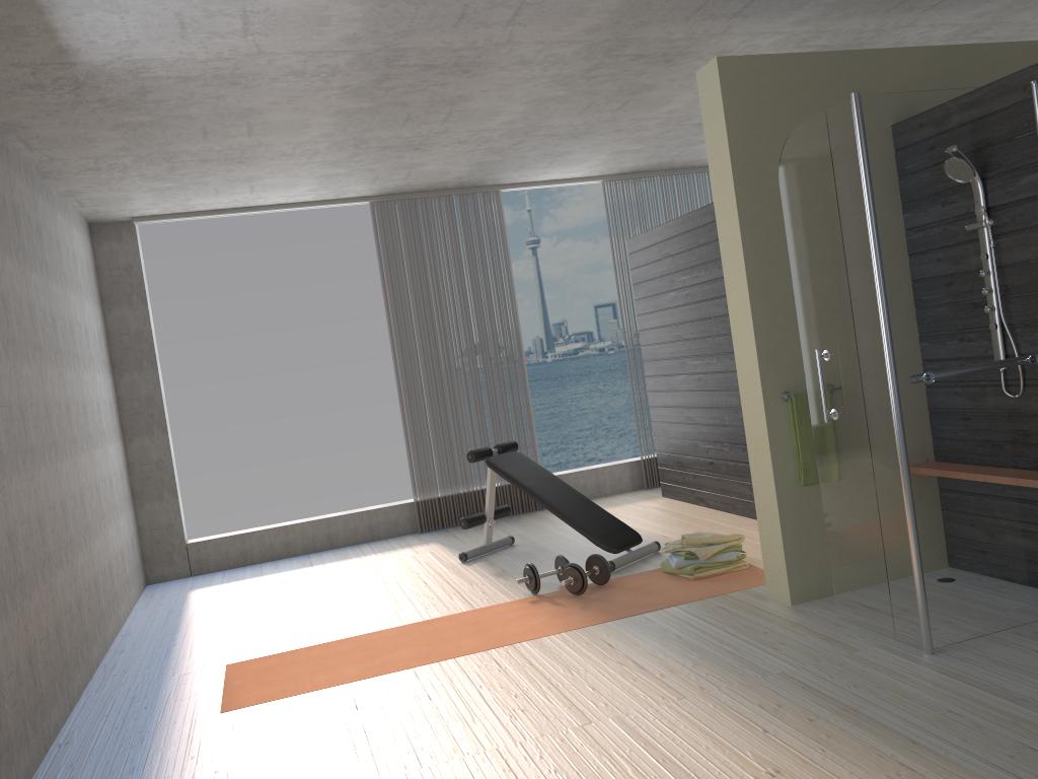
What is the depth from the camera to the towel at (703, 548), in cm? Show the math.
Edge pixels: (663, 546), (740, 546)
True size parallel to the image plane ≈ 42.2 cm
Size in pixels = 740 - 663 = 77 px
Focal length ≈ 900 px
Depth = focal length · true size / size in pixels = 900 · 42.2 / 77 = 493.2 cm
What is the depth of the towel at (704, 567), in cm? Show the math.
Edge pixels: (660, 565), (746, 565)
True size parallel to the image plane ≈ 47.9 cm
Size in pixels = 746 - 660 = 86 px
Depth = focal length · true size / size in pixels = 900 · 47.9 / 86 = 501.3 cm
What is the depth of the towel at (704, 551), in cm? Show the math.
Edge pixels: (665, 552), (741, 544)
True size parallel to the image plane ≈ 42.5 cm
Size in pixels = √((741 - 665)² + (552 - 544)²) = 76 px
Depth = focal length · true size / size in pixels = 900 · 42.5 / 76 = 503.3 cm
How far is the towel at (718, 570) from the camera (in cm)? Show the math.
Edge pixels: (684, 577), (748, 563)
True size parallel to the image plane ≈ 36.1 cm
Size in pixels = √((748 - 684)² + (577 - 563)²) = 66 px
Depth = focal length · true size / size in pixels = 900 · 36.1 / 66 = 492.3 cm
